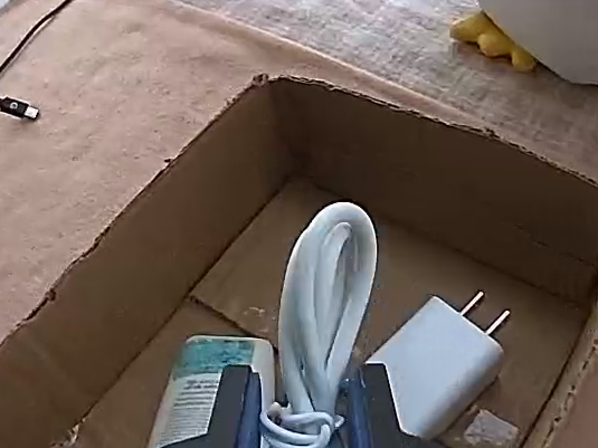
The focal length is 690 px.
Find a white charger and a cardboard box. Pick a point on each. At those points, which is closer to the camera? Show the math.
White charger: at (438, 361), depth: about 23.2 cm
Cardboard box: at (468, 215), depth: about 27.4 cm
Depths: 23.2 < 27.4
Closer: white charger
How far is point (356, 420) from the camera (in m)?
0.104
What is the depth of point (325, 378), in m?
0.117
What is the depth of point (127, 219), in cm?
25.6
